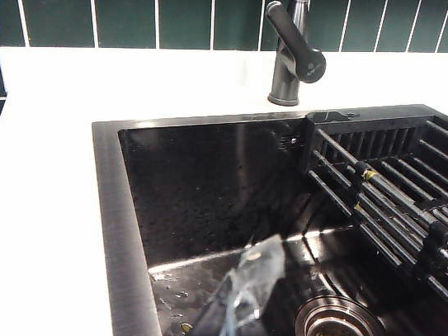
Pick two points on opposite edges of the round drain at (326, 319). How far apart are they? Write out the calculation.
Physical span ≈ 10.4 cm
Opposite edges: (295, 319), (377, 319)
Apparent span = 377 − 295 = 82 px
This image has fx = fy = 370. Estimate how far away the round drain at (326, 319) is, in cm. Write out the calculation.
Distance from the camera = focal length × physical span / apparent span = 370 × 10.4 / 82 = 46.9 cm
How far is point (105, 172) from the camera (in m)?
0.330
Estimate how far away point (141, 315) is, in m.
0.206
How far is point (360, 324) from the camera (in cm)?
46.5
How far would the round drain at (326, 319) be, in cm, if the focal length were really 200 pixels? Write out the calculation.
Distance from the camera = focal length × physical span / apparent span = 200 × 10.4 / 82 = 25.4 cm
